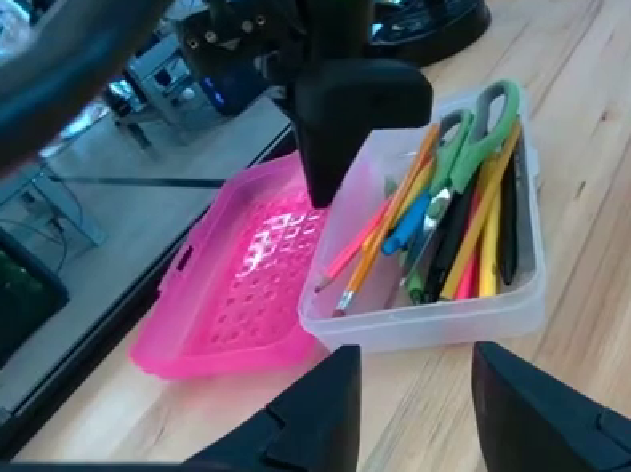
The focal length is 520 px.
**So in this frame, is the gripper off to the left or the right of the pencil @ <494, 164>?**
left

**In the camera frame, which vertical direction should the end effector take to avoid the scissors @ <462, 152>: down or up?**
down

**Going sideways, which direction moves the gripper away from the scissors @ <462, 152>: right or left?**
left

